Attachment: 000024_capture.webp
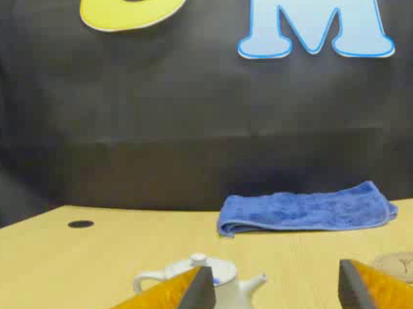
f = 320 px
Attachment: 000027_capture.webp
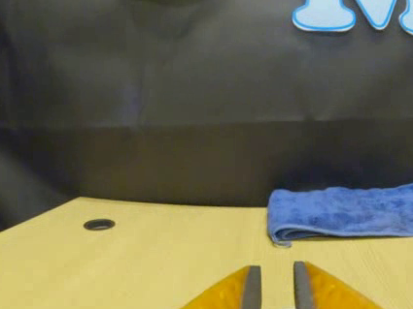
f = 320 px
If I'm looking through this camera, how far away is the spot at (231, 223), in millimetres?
approximately 549 millimetres
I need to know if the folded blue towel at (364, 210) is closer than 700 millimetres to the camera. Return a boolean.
true
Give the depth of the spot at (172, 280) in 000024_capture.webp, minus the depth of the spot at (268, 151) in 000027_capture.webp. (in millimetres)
-466 millimetres
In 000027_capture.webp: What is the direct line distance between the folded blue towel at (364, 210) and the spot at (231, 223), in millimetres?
approximately 237 millimetres
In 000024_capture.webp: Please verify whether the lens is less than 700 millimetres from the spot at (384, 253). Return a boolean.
true
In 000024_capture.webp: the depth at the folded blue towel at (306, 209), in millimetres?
approximately 576 millimetres
